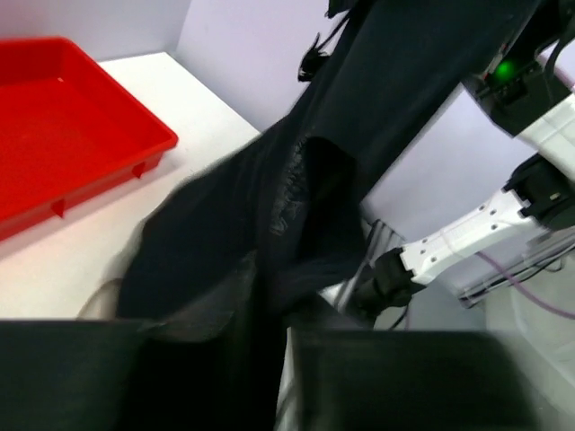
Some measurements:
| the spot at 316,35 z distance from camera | 0.77 meters |
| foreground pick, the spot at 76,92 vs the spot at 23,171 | the spot at 23,171 |
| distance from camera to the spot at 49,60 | 0.62 meters |
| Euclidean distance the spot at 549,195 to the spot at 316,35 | 0.57 meters |
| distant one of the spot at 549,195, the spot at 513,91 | the spot at 549,195 |
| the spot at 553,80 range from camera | 0.29 meters |
